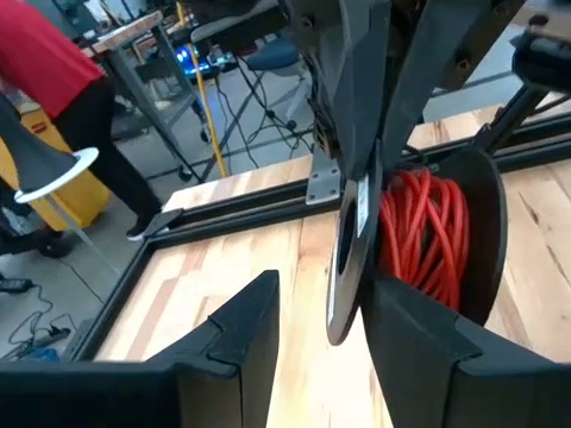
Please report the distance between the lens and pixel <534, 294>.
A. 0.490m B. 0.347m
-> B.
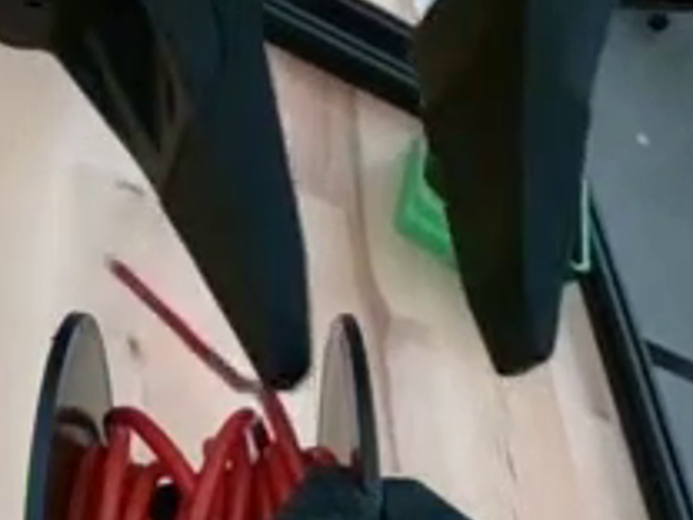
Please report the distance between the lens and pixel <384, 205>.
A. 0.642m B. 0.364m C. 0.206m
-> A.
